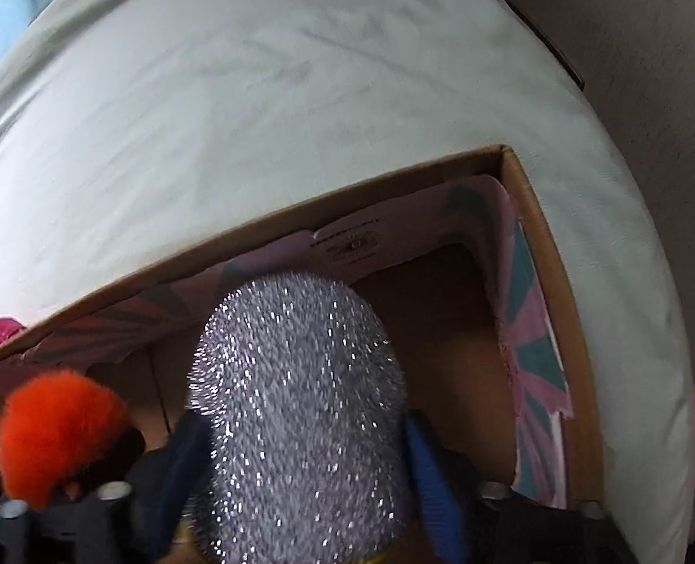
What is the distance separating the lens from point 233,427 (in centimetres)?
9.4

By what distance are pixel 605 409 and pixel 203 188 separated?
10.05 inches

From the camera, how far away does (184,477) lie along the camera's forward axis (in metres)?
0.076

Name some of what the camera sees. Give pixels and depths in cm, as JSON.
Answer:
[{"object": "box", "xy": [239, 238], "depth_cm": 10.9}]

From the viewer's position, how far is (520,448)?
145 mm

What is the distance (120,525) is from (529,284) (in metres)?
0.123

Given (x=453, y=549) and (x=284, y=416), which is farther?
(x=284, y=416)

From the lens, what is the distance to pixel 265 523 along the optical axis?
0.079 meters

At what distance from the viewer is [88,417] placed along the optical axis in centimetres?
9.4

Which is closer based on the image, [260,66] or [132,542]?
[132,542]

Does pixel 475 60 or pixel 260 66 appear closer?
pixel 475 60

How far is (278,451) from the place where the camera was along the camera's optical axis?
89 millimetres

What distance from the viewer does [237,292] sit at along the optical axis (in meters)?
0.124

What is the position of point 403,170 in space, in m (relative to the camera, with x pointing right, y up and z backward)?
(0.016, 0.031, -0.098)

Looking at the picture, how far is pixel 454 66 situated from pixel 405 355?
16.6cm

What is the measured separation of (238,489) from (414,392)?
0.102 metres

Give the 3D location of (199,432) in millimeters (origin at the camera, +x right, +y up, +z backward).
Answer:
(-40, -41, -89)

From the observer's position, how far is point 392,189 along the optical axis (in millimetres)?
103
